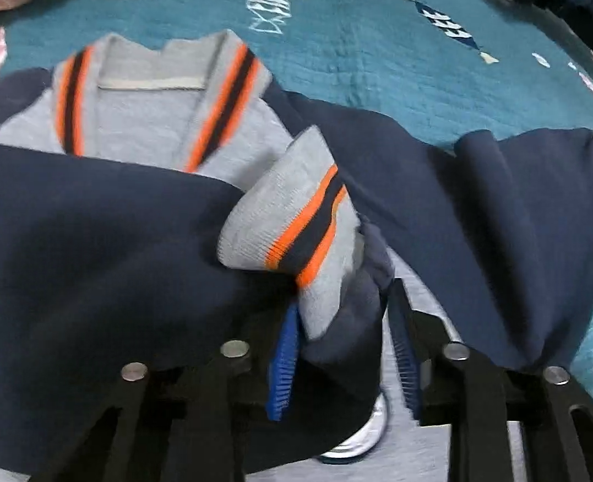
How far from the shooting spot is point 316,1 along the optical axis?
26.8cm

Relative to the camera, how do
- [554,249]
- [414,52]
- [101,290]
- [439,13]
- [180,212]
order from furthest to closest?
[439,13]
[414,52]
[554,249]
[180,212]
[101,290]

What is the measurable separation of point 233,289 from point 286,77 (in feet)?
0.494

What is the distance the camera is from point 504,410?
0.173ft

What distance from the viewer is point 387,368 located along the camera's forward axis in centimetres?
15.0

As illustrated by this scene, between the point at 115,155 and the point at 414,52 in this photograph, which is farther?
the point at 414,52

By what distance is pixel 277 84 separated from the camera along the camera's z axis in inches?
7.53

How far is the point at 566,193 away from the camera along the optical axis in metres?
0.241

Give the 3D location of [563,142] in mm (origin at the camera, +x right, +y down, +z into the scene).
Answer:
(300, -105, 283)

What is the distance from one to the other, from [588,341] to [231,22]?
38.9 cm

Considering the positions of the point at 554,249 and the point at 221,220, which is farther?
the point at 554,249

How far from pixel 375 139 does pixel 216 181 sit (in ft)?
0.344

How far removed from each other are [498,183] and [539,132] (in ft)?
0.565

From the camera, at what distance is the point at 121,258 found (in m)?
0.131

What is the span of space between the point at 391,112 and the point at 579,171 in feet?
0.781

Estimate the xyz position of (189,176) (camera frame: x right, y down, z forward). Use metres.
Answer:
(-0.053, -0.030, 0.158)

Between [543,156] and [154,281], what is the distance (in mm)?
336

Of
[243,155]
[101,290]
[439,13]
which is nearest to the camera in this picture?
[101,290]

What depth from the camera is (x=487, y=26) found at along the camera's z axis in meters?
0.389

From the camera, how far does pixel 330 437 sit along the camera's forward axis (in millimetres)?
123

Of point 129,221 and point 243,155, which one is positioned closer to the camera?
point 129,221

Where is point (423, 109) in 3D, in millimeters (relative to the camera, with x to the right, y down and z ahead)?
(99, -103, 238)

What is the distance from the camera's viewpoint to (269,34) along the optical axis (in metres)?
0.226
